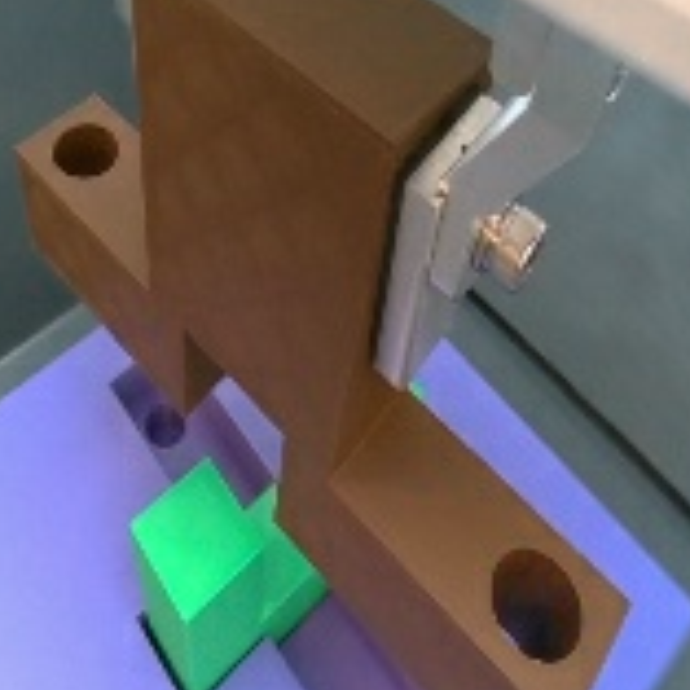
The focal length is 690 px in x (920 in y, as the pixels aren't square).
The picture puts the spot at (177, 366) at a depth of 6.8 in.
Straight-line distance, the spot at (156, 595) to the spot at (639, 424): 10.3 in.
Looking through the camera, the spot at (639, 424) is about 14.5 in away.
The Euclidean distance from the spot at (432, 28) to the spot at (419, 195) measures 1.0 in.
